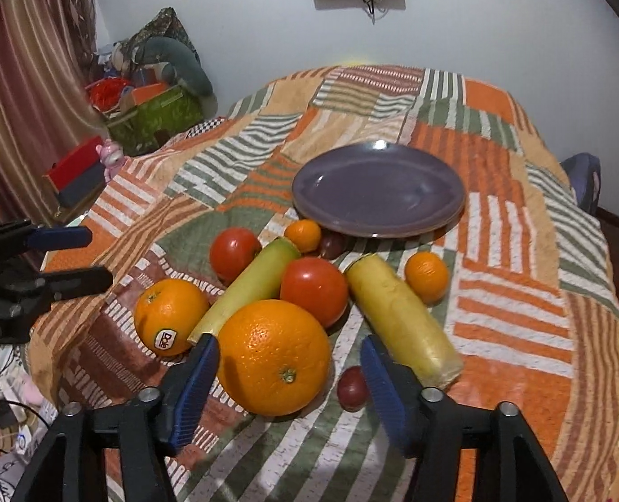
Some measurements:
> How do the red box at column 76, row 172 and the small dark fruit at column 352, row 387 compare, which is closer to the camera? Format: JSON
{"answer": "small dark fruit"}
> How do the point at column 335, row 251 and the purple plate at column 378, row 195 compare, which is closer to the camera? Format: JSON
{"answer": "point at column 335, row 251"}
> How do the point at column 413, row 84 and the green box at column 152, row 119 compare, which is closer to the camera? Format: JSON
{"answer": "point at column 413, row 84"}
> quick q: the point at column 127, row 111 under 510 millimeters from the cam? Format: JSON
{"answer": false}
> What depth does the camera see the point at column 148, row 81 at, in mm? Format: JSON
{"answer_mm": 1136}
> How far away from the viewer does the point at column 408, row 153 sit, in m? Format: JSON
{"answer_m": 0.327}
